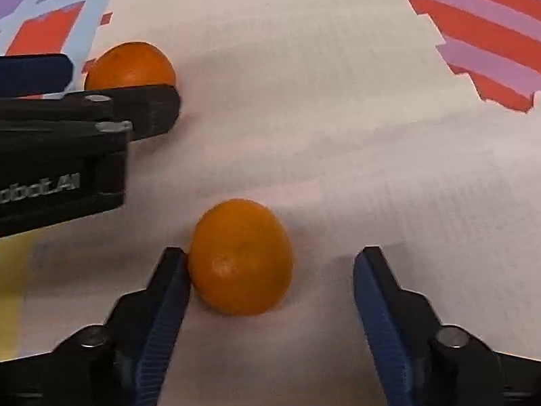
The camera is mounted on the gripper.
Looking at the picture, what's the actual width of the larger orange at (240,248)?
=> 2.9 centimetres
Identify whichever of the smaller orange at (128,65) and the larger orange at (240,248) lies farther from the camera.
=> The smaller orange
